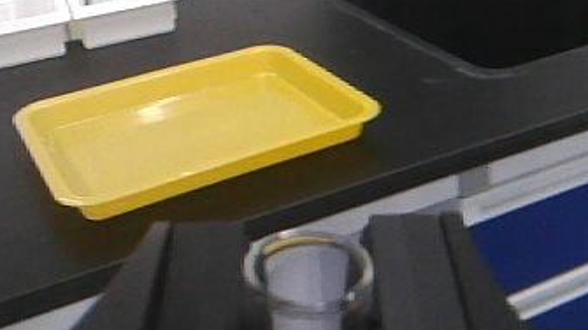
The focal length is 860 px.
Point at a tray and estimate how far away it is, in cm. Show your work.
Position in the image: (132, 143)
Endpoints: (40, 169), (333, 75)
Apparent span = √((333 − 40)² + (169 − 75)²) = 308 px
True span ≈ 32.6 cm
Depth = focal length × true span / apparent span = 860 × 32.6 / 308 = 91.0 cm
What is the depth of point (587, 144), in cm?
93.4
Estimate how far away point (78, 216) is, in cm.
78.6
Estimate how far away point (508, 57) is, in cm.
152.1
